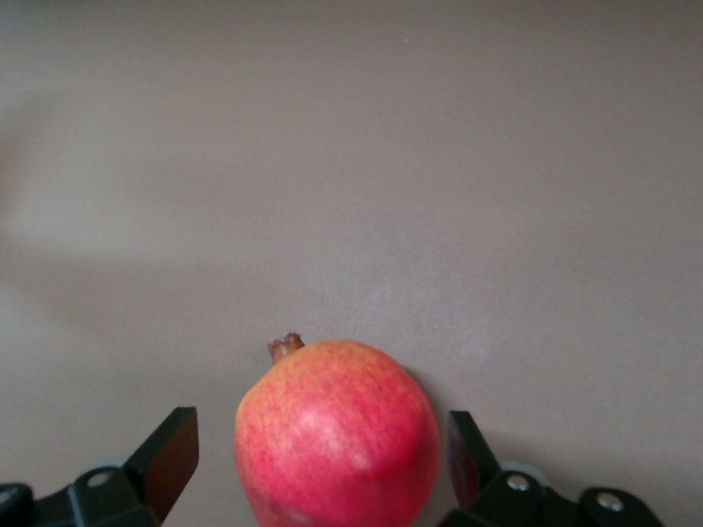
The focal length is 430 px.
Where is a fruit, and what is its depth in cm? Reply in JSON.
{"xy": [337, 434], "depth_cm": 13.7}
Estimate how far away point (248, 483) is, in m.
0.143
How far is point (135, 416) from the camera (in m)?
0.242
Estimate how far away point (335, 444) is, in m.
0.136
